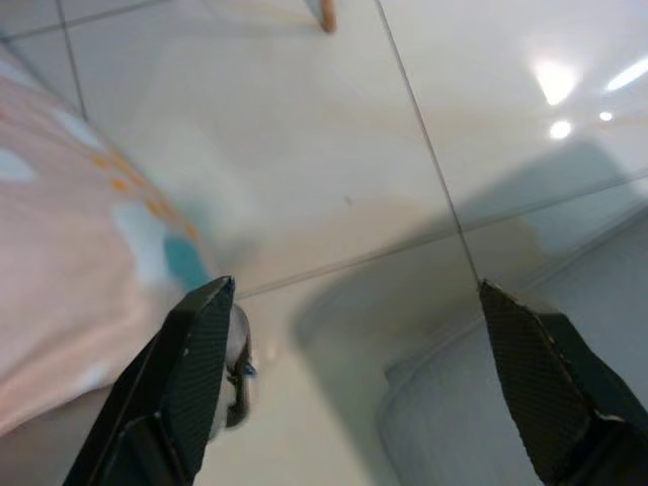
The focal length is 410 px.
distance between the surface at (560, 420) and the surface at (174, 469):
7.4 cm.
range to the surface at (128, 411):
6.9 cm.
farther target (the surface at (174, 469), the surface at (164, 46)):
The surface at (164, 46).
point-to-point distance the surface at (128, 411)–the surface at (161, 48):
90.3 cm.
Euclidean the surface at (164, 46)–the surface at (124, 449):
90.9 cm.
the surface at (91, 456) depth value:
6.4 cm.
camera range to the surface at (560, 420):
7.7 cm.
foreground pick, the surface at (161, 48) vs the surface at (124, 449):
The surface at (124, 449).
